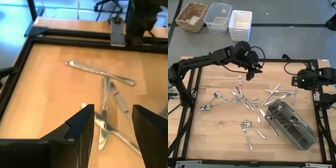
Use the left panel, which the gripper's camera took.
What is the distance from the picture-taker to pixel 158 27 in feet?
2.039

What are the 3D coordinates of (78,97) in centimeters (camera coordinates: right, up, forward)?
(-1.4, -3.7, 42.4)

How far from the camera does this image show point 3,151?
0.037 m

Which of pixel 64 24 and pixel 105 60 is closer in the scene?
pixel 105 60

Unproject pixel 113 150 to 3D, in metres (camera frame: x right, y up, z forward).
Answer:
(0.068, -0.151, 0.339)

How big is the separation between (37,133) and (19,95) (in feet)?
0.410

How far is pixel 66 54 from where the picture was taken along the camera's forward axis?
1.725 feet

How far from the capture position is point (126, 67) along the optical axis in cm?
49.1

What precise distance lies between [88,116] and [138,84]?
40.2 centimetres

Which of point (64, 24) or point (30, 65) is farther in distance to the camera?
point (64, 24)

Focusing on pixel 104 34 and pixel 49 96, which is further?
pixel 104 34

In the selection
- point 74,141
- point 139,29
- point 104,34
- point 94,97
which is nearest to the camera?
point 74,141

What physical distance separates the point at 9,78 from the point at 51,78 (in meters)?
0.115

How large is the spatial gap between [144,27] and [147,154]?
1.583 feet

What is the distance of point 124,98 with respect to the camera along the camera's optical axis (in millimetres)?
421

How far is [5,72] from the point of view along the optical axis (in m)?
0.433

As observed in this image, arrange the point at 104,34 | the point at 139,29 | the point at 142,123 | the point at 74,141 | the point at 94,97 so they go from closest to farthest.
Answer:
the point at 74,141 → the point at 142,123 → the point at 94,97 → the point at 139,29 → the point at 104,34

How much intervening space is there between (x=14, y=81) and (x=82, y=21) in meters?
0.372

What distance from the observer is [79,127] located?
0.235 feet

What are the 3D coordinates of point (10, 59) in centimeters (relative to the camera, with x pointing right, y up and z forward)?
(-80.4, 26.9, 171.9)

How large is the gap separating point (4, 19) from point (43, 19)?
6.306ft

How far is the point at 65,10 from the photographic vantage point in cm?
227.7

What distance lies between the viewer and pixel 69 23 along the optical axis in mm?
624
